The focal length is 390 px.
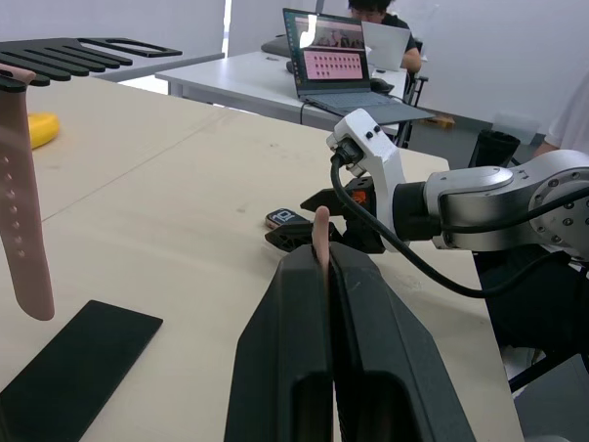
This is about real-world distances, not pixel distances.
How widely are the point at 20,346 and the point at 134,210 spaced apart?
17.1 cm

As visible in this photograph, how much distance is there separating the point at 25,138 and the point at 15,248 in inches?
1.90

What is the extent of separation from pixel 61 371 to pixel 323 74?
1.05 m

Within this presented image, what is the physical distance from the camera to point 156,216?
373 mm

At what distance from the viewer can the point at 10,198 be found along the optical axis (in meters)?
0.14

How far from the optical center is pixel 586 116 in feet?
3.28

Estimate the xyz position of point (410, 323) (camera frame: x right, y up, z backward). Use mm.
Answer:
(21, -18, -69)

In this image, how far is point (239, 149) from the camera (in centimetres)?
56.5

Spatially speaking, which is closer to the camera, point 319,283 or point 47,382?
point 319,283

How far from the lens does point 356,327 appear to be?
64 millimetres

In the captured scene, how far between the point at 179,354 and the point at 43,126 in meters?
0.37

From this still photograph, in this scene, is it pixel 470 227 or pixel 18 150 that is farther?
pixel 470 227

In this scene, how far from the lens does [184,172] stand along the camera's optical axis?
0.47 m

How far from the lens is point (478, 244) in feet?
0.94

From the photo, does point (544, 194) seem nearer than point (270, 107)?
Yes

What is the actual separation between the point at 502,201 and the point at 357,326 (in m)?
0.25

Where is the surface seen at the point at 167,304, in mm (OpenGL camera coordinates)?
(-92, -61, -278)

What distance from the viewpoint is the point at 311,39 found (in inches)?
42.78

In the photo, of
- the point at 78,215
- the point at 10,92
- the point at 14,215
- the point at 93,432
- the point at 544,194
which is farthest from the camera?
the point at 78,215

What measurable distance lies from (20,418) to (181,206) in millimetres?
237

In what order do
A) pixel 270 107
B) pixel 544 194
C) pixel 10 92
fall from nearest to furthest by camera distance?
pixel 10 92 < pixel 544 194 < pixel 270 107

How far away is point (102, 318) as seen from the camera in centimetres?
25.3

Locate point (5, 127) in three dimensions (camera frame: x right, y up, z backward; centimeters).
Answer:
(-9.6, 3.1, -12.5)
